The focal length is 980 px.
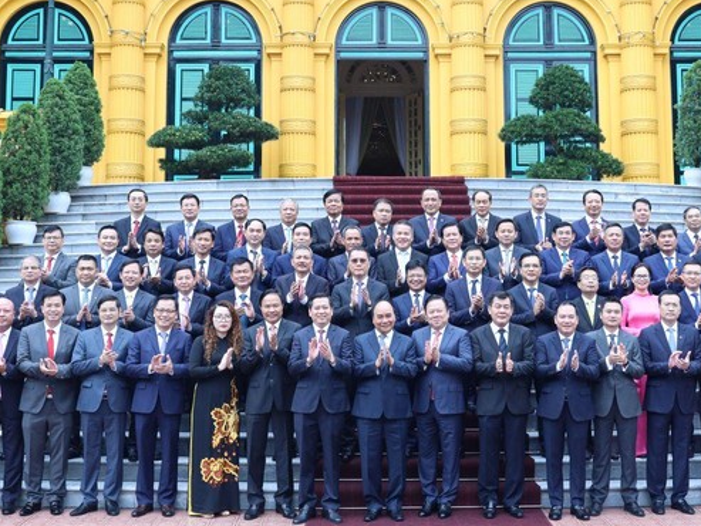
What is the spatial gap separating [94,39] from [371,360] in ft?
47.1

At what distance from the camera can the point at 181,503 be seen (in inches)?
304

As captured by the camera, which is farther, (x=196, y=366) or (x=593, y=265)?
(x=593, y=265)

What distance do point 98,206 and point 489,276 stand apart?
6.88 metres

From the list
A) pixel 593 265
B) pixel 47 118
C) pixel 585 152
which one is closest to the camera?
pixel 593 265

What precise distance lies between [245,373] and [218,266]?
1.79 meters

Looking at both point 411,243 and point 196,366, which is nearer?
point 196,366

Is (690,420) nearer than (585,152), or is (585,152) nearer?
(690,420)

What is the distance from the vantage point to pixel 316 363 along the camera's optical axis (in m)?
7.48

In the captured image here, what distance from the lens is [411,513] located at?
7.51m

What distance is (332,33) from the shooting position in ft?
64.5

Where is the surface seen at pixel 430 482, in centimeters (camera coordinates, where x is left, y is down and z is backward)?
(-61, 168, -749)

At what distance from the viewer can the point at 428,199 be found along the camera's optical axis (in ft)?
32.1

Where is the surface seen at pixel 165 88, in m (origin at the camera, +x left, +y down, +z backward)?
(3.72, -3.51, -19.85)

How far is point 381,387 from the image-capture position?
7479 mm

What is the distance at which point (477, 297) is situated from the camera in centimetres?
819

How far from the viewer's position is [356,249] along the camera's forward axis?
858 centimetres

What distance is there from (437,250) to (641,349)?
8.52 feet

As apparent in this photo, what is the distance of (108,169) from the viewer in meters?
19.2

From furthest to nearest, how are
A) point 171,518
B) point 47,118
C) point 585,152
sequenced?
point 585,152
point 47,118
point 171,518

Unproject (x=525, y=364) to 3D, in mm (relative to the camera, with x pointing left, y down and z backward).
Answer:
(-1332, 774, -7407)

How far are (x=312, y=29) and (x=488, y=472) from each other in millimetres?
13786

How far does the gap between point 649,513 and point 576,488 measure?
1.96ft
